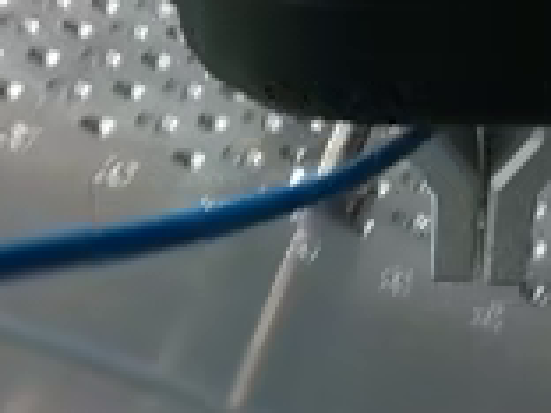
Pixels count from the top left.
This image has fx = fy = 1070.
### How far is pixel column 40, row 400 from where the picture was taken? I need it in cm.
16.0

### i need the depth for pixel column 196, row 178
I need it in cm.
22.5

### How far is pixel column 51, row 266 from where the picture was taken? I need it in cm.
18.7

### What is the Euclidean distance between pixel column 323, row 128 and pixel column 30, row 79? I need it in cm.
6.9

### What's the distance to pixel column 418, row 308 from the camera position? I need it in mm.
210

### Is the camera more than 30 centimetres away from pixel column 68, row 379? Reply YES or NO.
NO

